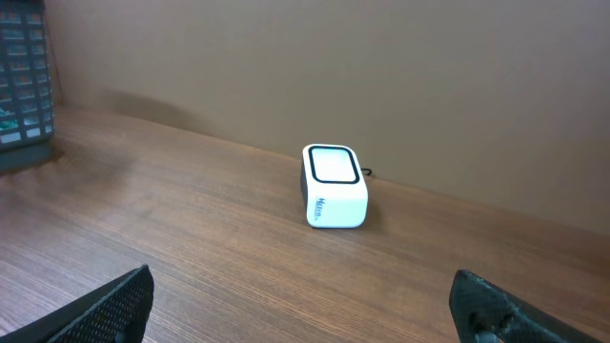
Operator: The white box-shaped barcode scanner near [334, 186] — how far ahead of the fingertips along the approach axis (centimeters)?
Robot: 32.6 cm.
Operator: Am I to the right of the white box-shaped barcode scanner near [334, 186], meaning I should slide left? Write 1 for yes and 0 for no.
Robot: 0
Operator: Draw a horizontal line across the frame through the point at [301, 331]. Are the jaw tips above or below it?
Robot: Above.
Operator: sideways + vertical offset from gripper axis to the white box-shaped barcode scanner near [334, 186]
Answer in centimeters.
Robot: 4.4 cm right, then 13.4 cm down.
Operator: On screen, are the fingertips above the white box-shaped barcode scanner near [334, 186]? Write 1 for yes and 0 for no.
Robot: 0.
